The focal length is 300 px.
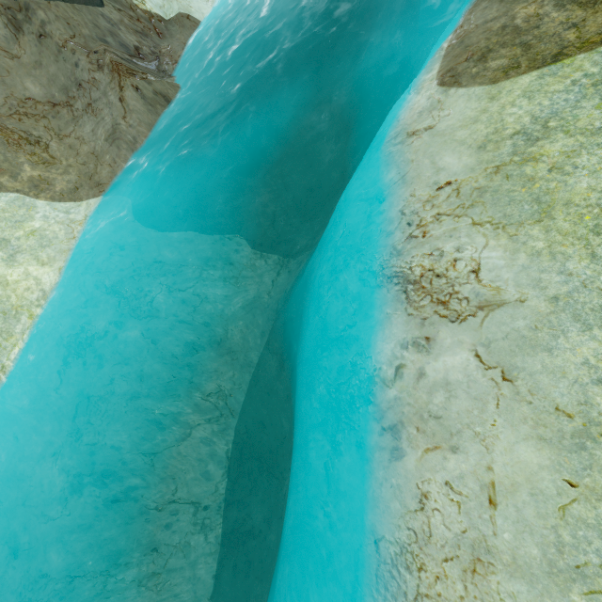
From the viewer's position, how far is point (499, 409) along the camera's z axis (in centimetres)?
365

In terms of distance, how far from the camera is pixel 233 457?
12430 mm

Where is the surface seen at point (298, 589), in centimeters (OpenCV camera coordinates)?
(-4, 484, 505)

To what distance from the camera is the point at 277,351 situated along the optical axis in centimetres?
1128

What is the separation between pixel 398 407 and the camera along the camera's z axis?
4414 millimetres

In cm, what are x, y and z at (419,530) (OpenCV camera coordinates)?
(148, 284, 373)

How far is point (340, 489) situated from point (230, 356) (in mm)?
8297

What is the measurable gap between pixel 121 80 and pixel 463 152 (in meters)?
13.9

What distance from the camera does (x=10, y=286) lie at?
11.5 metres

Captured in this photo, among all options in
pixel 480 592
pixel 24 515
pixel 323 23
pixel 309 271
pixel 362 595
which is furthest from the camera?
pixel 323 23

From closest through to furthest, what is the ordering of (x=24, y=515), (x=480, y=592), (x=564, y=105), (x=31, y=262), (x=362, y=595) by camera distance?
(x=480, y=592), (x=362, y=595), (x=564, y=105), (x=24, y=515), (x=31, y=262)

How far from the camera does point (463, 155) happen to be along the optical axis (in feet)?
17.3

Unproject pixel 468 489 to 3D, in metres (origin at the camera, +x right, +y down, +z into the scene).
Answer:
(1.98, 2.22, 3.55)

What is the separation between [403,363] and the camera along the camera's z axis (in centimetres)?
459

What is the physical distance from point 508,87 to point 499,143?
124 centimetres

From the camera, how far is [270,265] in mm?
13500

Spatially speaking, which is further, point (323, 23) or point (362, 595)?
point (323, 23)

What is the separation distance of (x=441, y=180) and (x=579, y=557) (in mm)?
5220

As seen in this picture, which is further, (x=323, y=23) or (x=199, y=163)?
(x=323, y=23)

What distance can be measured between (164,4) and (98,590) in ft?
80.3

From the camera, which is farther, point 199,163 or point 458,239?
point 199,163

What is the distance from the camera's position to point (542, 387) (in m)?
3.53

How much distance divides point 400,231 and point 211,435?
35.9 feet
